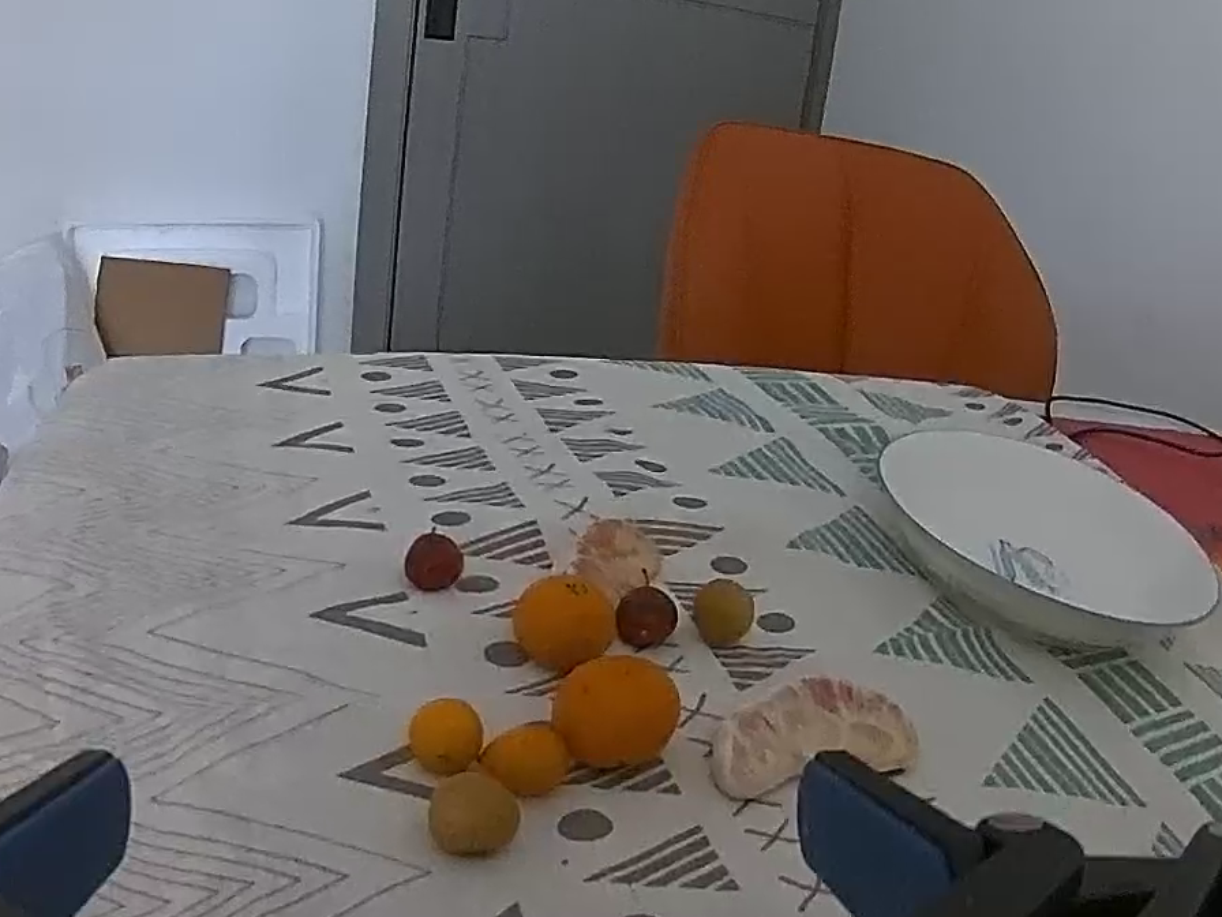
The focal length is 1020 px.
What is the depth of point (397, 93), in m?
1.676
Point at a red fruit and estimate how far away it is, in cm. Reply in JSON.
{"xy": [428, 564], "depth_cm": 42.5}
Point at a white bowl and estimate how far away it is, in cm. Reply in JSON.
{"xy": [1020, 527], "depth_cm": 52.8}
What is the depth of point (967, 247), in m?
0.970
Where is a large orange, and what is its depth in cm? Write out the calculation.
Position in the image: (618, 706)
Edge pixels: (553, 711), (679, 711)
Size in the image = 679 − 553 = 126 px
Physical size ≈ 4.3 cm
Distance from the camera = focal length × physical size / size in the image = 1020 × 4.3 / 126 = 34.8 cm
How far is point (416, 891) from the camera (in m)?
0.287
